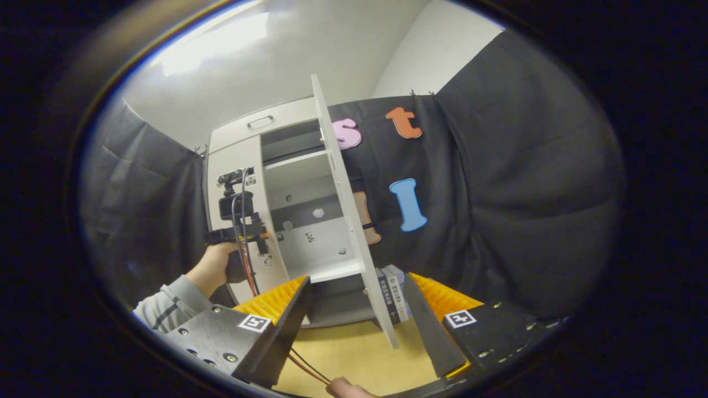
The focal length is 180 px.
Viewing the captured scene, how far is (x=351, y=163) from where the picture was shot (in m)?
0.92

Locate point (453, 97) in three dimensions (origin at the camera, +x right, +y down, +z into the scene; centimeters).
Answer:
(67.0, -82.3, 86.2)

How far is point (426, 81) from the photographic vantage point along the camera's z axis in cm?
108.9

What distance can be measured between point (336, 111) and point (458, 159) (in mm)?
843

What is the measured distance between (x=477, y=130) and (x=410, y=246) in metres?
0.88

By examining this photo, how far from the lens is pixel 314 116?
571mm

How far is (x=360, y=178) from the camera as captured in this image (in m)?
0.91

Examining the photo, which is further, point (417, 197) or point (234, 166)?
point (417, 197)

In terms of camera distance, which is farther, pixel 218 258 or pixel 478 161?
pixel 478 161

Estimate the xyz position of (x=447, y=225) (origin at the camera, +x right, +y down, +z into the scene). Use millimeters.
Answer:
(529, 146, 912)

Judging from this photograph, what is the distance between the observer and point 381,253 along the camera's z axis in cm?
90.0

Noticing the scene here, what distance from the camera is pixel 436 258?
0.92m

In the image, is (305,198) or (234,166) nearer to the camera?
(234,166)

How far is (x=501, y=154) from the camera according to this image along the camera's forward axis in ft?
2.20

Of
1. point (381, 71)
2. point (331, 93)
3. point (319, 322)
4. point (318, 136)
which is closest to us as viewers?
point (319, 322)

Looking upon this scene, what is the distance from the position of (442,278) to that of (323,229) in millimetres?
817

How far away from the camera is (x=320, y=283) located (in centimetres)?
77.3

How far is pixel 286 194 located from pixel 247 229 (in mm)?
535

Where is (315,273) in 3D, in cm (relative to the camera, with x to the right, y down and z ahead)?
(-14.3, 28.9, 58.8)

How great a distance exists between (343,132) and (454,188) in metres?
0.75

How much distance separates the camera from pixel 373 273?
254 mm

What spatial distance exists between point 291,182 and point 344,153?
13.22 inches

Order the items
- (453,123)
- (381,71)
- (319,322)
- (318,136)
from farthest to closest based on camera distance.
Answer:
(381,71)
(453,123)
(318,136)
(319,322)
